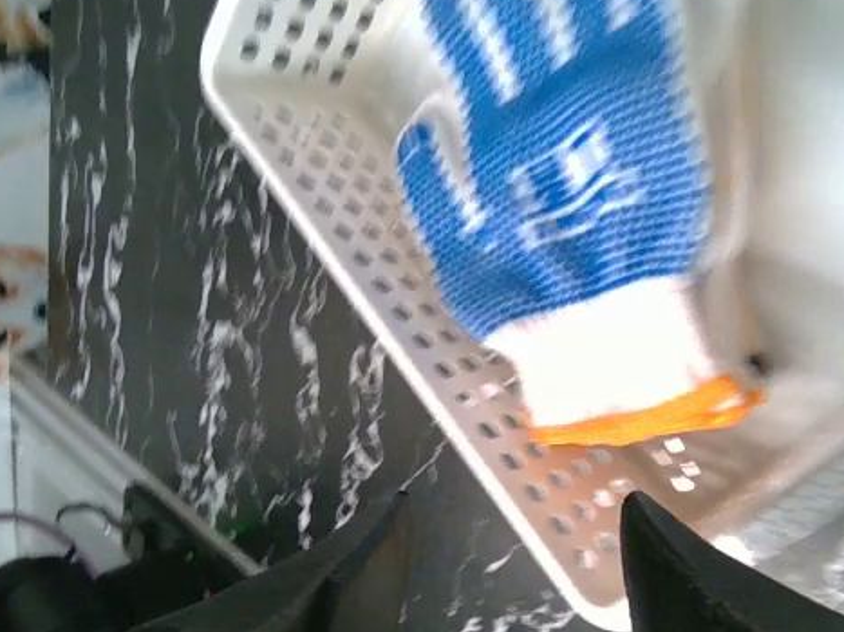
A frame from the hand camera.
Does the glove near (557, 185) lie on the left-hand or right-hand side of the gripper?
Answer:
Confirmed: right.
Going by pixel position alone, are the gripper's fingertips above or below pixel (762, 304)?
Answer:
In the frame, the gripper's fingertips are below pixel (762, 304).
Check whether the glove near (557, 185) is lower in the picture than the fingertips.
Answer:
No.
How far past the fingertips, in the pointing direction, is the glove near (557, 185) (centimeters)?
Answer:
Approximately 14.5 centimeters.
